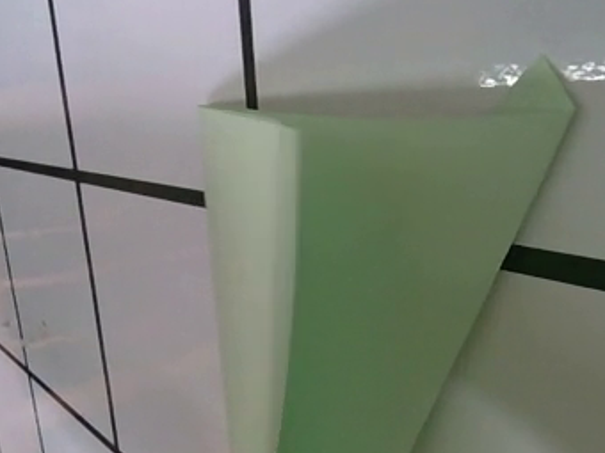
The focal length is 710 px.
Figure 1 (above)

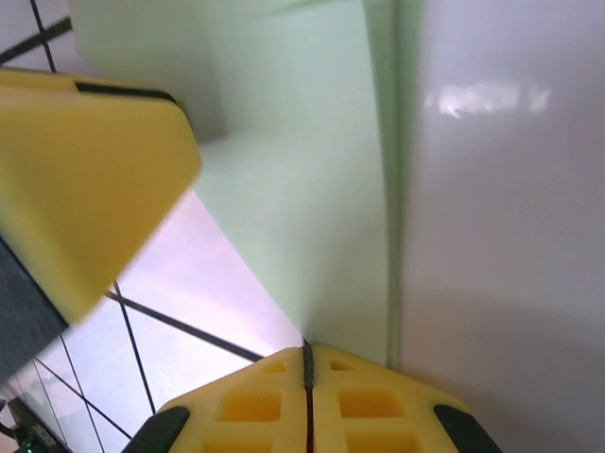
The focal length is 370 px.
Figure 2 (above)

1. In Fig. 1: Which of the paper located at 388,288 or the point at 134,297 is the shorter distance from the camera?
the paper located at 388,288
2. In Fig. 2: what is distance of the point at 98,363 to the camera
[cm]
I'd say 20.3 centimetres.
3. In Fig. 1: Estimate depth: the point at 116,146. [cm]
It's roughly 19.4 centimetres from the lens.
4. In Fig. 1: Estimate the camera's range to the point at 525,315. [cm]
That's 10.0 centimetres.
